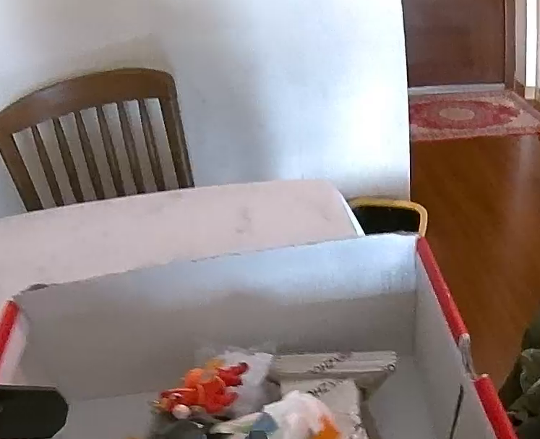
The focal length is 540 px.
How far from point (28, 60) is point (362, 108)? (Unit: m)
The estimated distance from point (28, 60) to point (362, 108) is 0.84 m.
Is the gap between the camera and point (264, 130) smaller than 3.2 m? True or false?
True
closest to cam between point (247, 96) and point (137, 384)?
In this photo, of point (247, 96) and point (137, 384), the one closer to the camera is point (137, 384).
